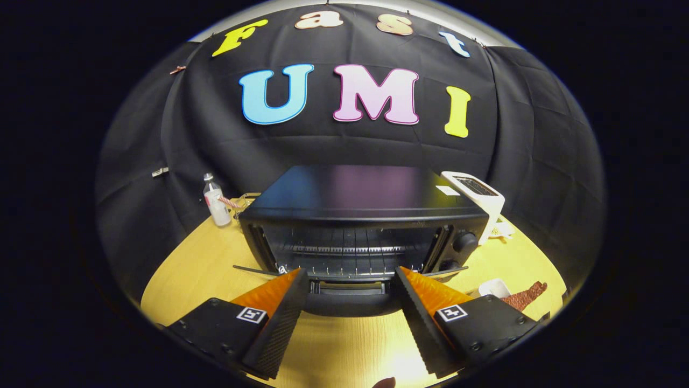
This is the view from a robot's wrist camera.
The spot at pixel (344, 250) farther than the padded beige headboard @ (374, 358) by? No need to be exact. There isn't a padded beige headboard in this view.
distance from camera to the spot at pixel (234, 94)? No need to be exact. 49 cm
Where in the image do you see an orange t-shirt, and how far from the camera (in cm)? I can't see the orange t-shirt here.
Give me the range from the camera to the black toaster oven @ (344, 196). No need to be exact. 23 cm
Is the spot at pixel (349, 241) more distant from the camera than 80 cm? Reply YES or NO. NO
